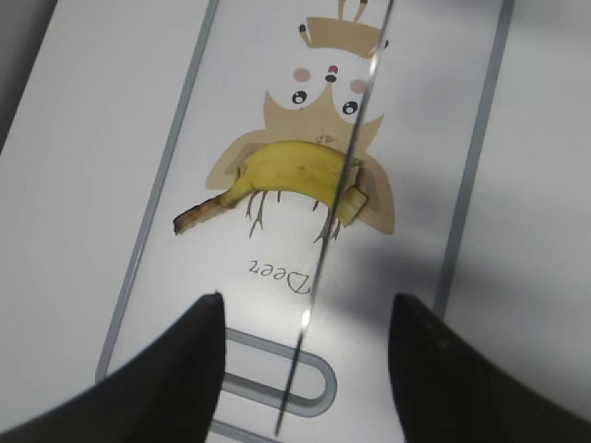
Please say if the blade located at 376,59 is on the left or right of the tool. Tell me briefly. Right for the blade located at 376,59.
I'm the arm. In my wrist camera, how far is the blade located at 376,59 above or below where I'm pointing? Answer in a sentence. The blade located at 376,59 is 5.8 centimetres up.
How far ahead of the fingertips is the banana located at 305,168, measured along the gripper's pointing direction? Tell me briefly. About 18.6 centimetres, forward only.
would 50 centimetres of forward travel leave the gripper short of the blade located at 376,59 No
